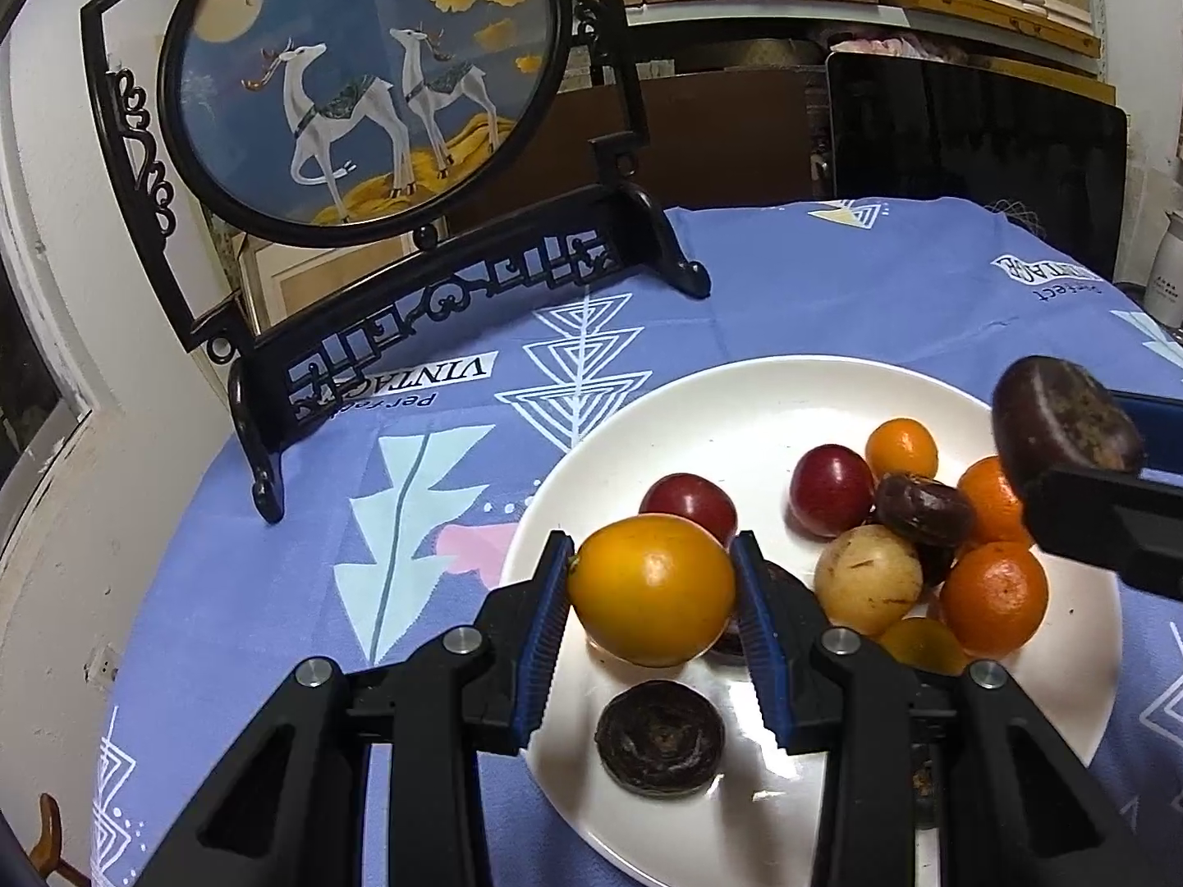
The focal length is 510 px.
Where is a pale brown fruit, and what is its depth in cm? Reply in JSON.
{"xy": [868, 580], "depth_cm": 15.3}
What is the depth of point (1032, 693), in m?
0.132
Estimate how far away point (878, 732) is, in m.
0.055
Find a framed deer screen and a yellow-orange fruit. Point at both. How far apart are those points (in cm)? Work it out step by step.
Framed deer screen: at (362, 55), depth ≈ 22.9 cm
Yellow-orange fruit: at (653, 588), depth ≈ 9.9 cm
Difference in the image plane ≈ 33.8 cm
Depth difference = 22.9 − 9.9 = 13.0 cm
Straight-line distance = √(difference in the image plane² + depth difference²) = √(33.8² + 13.0²) = 36.2 cm
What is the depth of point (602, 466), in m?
0.231
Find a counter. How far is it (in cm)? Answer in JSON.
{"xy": [822, 293], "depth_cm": 38.3}
